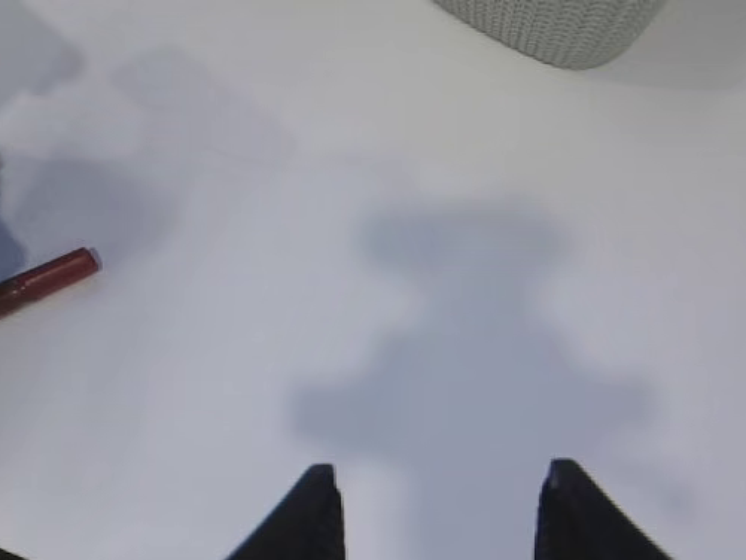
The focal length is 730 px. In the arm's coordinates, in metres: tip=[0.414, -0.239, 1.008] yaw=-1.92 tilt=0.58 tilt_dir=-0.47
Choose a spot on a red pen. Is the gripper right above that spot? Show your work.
Red pen: at (36, 283)
Going straight down, the gripper lands at: (392, 455)
Error right in the picture: about -0.163 m
Error up in the picture: about 0.080 m
Picture right, in the arm's axes = (cos(yaw), sin(yaw)) = (cos(-1.92), sin(-1.92)) = (-0.342, -0.940)
Picture up, in the arm's axes = (-sin(yaw), cos(yaw)) = (0.940, -0.342)
Move = error right * picture right + error up * picture up = -0.163 * (-0.342, -0.940) + 0.080 * (0.940, -0.342) = (0.131, 0.126) m
Goal = tip + move = (0.414, -0.239) + (0.131, 0.126) = (0.545, -0.113) m
Length of the move = sqrt(0.131^2 + 0.126^2) = 0.182 m
Lined up (within 0.02 m)? 0.182 >= 0.02, so no
